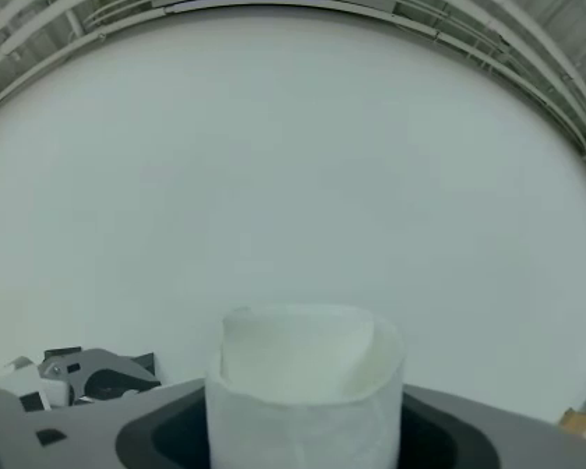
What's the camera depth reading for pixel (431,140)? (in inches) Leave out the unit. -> 17.5
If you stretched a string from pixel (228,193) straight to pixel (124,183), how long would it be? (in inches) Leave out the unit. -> 9.2
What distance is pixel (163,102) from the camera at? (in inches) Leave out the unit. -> 18.7
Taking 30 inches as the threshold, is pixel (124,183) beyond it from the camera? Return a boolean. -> false
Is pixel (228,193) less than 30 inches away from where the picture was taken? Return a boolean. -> true
